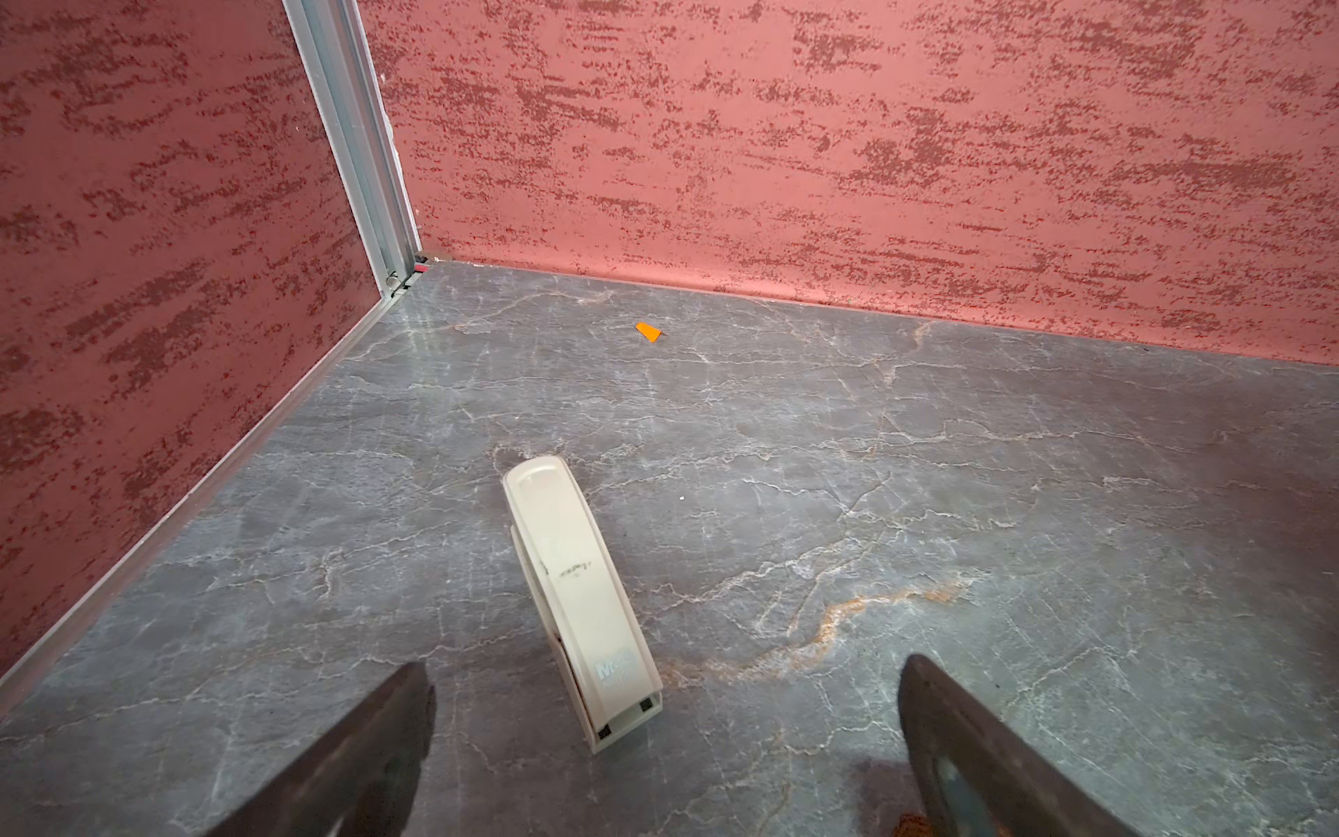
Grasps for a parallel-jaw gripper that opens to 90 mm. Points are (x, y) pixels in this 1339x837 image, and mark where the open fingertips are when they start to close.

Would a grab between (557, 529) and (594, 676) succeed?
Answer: No

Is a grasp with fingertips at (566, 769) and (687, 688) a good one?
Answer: No

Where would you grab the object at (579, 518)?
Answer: [[516, 628], [630, 571]]

